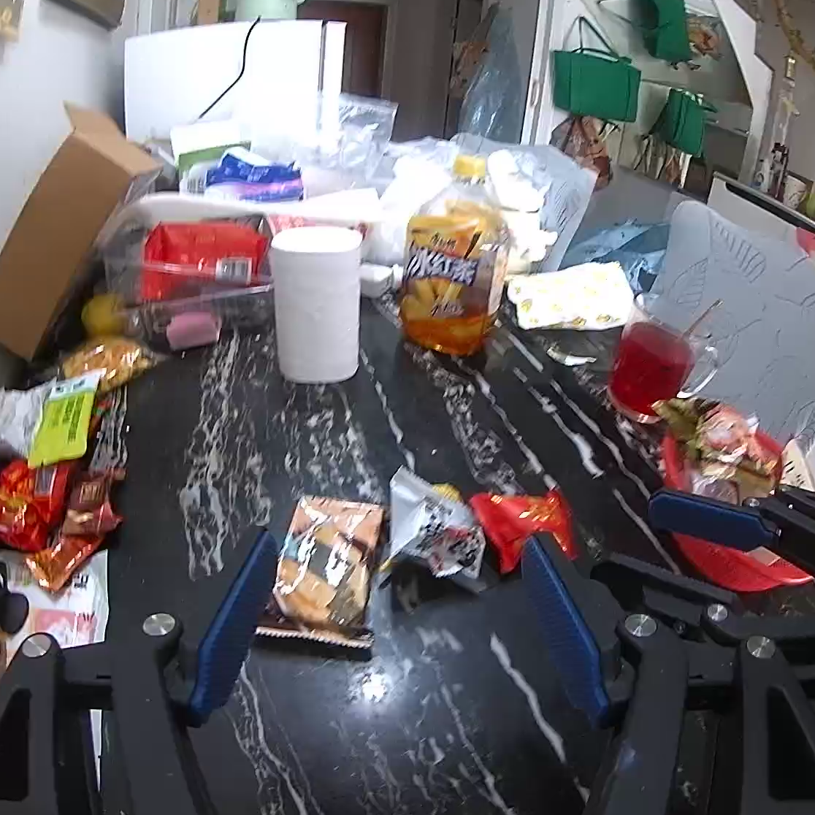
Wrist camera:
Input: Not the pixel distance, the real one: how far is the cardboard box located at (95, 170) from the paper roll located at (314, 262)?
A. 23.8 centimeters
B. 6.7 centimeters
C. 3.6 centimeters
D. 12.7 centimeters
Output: A. 23.8 centimeters
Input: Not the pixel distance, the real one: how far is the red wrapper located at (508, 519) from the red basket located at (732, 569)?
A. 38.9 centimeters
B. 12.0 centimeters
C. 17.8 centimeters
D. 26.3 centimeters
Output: C. 17.8 centimeters
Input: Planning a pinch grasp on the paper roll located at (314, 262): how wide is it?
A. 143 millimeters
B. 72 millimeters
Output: B. 72 millimeters
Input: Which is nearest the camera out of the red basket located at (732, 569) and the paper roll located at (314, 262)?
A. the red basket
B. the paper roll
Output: A. the red basket
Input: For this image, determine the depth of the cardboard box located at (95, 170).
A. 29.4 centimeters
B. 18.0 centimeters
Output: A. 29.4 centimeters
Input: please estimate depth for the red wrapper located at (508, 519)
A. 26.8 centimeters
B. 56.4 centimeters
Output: A. 26.8 centimeters
